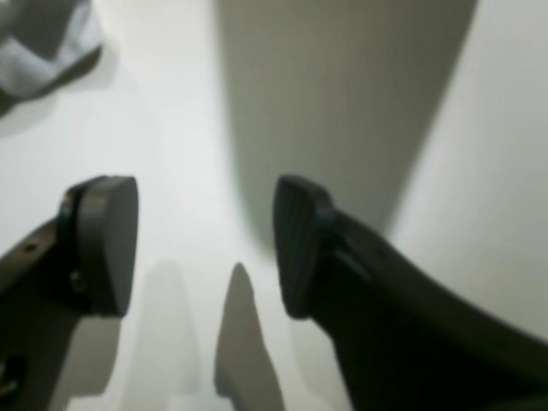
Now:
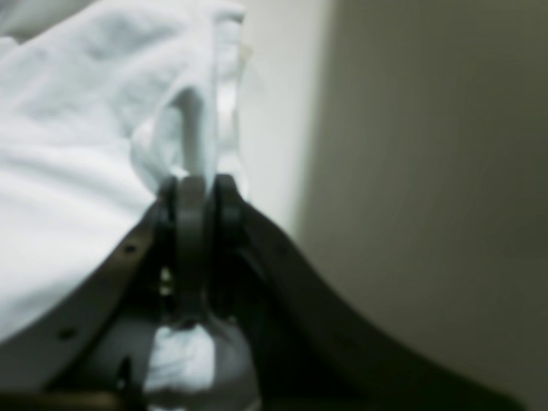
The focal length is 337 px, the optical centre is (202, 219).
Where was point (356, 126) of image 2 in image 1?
out of view
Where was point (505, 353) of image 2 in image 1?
[370, 75]
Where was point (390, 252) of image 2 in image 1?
[282, 31]
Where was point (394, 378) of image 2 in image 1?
on the gripper
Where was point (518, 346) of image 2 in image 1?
[376, 70]
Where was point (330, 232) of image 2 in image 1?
[237, 26]
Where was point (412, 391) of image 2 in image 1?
on the gripper
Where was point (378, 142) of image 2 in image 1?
out of view
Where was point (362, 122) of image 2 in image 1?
out of view
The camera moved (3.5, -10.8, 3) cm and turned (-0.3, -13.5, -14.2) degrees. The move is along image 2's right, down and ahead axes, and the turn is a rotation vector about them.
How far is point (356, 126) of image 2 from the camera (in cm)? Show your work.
In image 1: out of view, so can't triangulate
Depth: about 16.5 cm
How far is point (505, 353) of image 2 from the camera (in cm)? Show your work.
In image 1: (370, 75)
Lens distortion: small
Corrected for the turn = (370, 75) rotated by (0.3, 13.5, 14.2) degrees = (524, 111)
Parallax in y = 111 - 353 = -242 px
Pixels from centre = 111 - 219 = -108 px
Depth = (focal length * move down - pixels from centre * move ahead) / parallax = (337 * (-10.8) - (-108) * 3) / (-242) = (-3639.6 - (-324)) / (-242) = -3315.6 / (-242) = 13.7 cm
